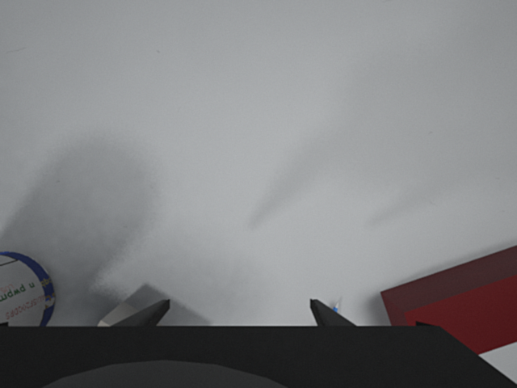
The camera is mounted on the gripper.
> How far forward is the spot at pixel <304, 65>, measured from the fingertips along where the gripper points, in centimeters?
It's 5.3 centimeters.
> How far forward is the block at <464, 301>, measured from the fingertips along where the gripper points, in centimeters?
It's 2.5 centimeters.
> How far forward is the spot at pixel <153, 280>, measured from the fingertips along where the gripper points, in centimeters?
It's 5.5 centimeters.
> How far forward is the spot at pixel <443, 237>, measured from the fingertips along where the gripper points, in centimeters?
It's 5.7 centimeters.
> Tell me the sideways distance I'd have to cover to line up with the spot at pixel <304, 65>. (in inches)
1.6 inches to the right, roughly.
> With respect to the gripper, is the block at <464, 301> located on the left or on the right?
Hmm, right.
